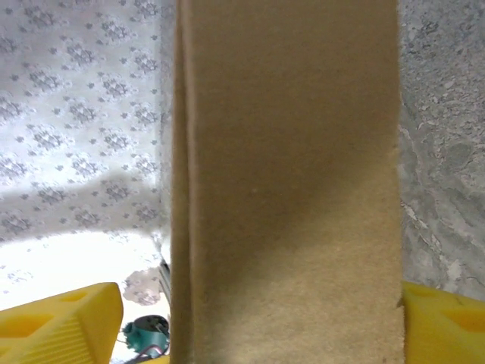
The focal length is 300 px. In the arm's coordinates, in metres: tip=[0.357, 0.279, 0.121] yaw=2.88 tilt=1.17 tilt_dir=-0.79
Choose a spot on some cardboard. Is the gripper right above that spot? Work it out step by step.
Cardboard: at (286, 274)
Spot straight below the gripper: (441, 258)
Offset right in the picture: about 0.030 m, ignoring height (the point only appears left of the landing spot because of the viewpoint)
Offset up in the picture: about 0.013 m, ignoring height (the point only appears below the landing spot because of the viewpoint)
Picture right, in the arm's axes = (cos(yaw), sin(yaw)) = (cos(2.88), sin(2.88)) = (-0.966, 0.259)
Picture up, in the arm's axes = (-sin(yaw), cos(yaw)) = (-0.259, -0.966)
Move = offset right * picture right + offset up * picture up = 0.030 * (-0.966, 0.259) + 0.013 * (-0.259, -0.966) = (-0.032, -0.005) m
New position = tip + move = (0.357, 0.279) + (-0.032, -0.005) = (0.325, 0.274) m
Length of the move = sqrt((-0.032)^2 + (-0.005)^2) = 0.032 m
Lined up (within 0.02 m)? 0.032 >= 0.02, so no
